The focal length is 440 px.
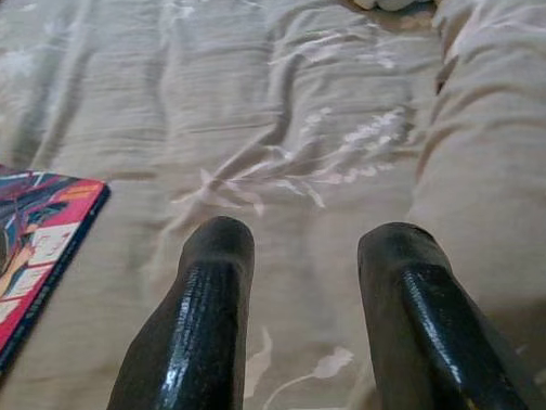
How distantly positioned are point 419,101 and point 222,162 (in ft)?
0.78

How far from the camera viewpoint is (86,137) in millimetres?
508

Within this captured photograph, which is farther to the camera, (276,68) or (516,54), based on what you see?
(276,68)

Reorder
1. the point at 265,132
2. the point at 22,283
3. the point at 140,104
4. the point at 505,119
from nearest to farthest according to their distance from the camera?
the point at 505,119, the point at 22,283, the point at 265,132, the point at 140,104

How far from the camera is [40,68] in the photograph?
0.60 m

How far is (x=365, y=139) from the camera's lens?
46.8 centimetres

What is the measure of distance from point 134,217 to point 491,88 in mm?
336

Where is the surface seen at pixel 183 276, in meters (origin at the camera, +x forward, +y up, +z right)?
(0.074, -0.012, -0.015)

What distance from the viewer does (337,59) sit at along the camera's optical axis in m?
0.56

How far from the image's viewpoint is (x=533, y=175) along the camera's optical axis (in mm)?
266

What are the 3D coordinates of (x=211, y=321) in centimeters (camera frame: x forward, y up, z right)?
(6.2, -1.7, -0.9)

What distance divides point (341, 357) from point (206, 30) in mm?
498

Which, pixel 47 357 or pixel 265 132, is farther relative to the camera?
pixel 265 132

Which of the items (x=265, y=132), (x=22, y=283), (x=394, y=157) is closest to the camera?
(x=22, y=283)

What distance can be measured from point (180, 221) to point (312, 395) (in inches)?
8.01

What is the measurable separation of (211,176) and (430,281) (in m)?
0.40

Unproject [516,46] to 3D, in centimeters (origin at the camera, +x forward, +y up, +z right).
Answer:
(35.9, 13.2, 20.2)

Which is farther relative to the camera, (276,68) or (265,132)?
(276,68)

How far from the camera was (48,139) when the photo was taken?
0.51m

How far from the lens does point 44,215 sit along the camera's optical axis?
427mm

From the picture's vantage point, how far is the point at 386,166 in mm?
440

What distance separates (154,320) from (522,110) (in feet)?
1.06

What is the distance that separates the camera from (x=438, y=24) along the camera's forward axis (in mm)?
540
